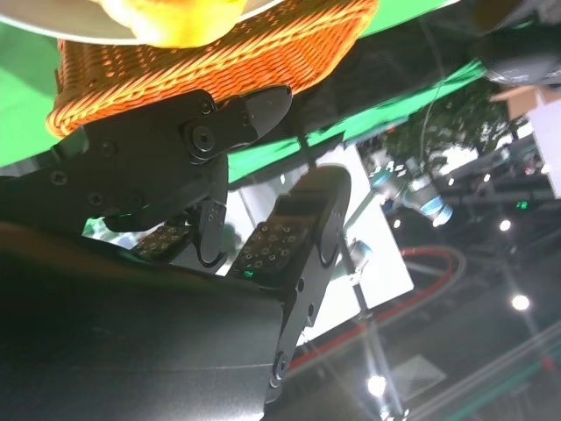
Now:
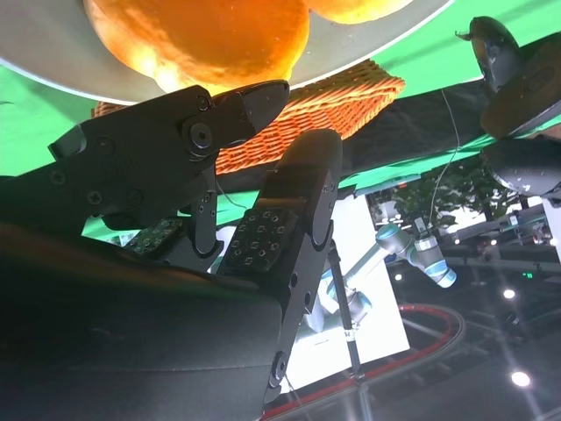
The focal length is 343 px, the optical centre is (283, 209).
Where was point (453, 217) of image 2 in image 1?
[445, 158]
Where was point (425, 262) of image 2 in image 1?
[420, 201]
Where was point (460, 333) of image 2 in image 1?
[461, 269]
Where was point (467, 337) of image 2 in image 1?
[468, 271]
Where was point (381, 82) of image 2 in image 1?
[353, 2]
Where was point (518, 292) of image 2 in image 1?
[514, 223]
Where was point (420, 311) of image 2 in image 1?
[421, 254]
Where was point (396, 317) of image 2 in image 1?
[399, 263]
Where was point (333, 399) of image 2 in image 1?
[347, 345]
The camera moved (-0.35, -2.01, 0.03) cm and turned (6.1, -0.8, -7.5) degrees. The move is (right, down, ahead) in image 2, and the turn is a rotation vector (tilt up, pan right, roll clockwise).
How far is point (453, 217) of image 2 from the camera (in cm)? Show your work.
In image 1: (445, 158)
Lens distortion: small
With the camera's turn undone = (445, 158) rotated by (-6.1, 0.8, 7.5) degrees = (453, 216)
Shift in y = 216 - 217 = -1 px, too small to triangulate
Estimated depth ≈ 323.8 cm
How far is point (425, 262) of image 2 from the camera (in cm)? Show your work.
In image 1: (420, 201)
Lens distortion: small
With the camera's turn undone = (420, 201) rotated by (-6.1, 0.8, 7.5) degrees = (424, 256)
Shift in y = 256 - 262 = -6 px, too small to triangulate
Estimated depth ≈ 112.0 cm
